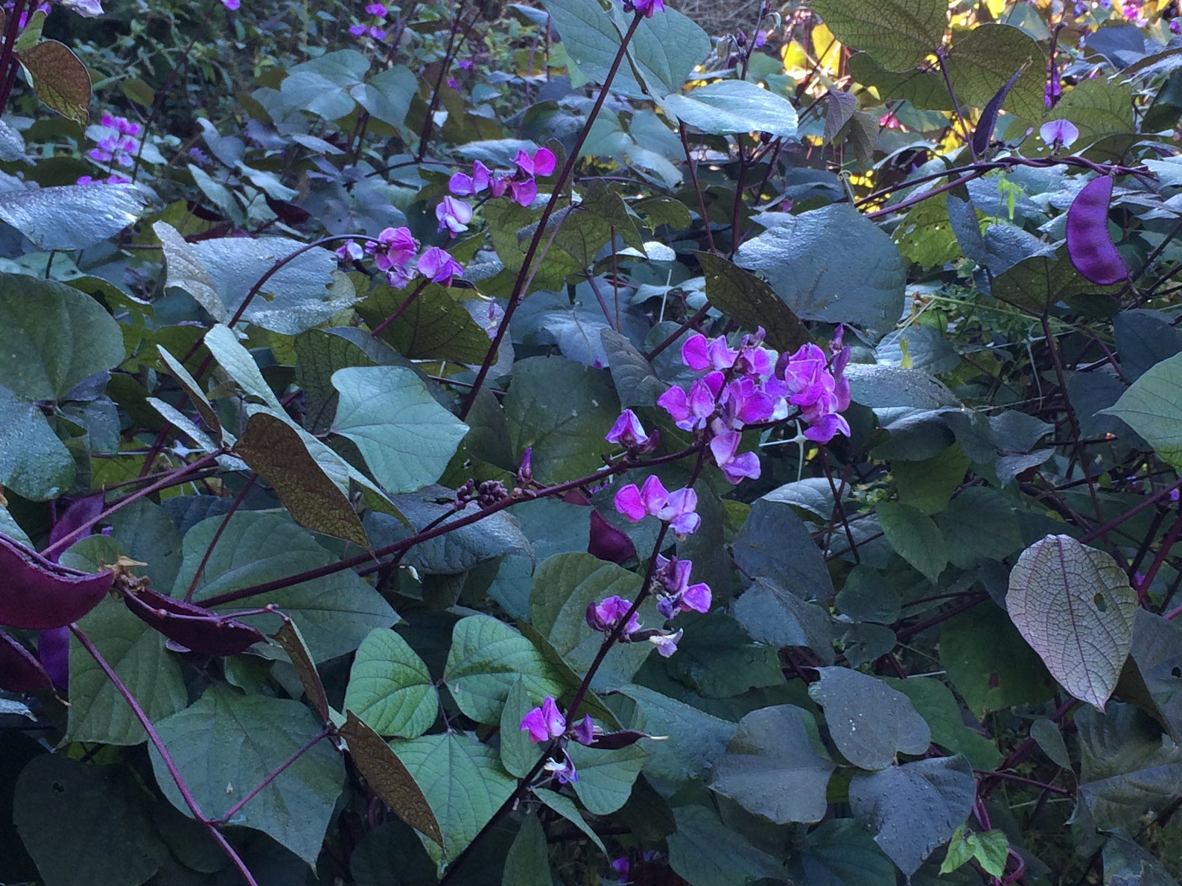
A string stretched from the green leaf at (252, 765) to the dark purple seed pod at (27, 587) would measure 0.188 m.
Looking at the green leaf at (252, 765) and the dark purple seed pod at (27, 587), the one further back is the green leaf.
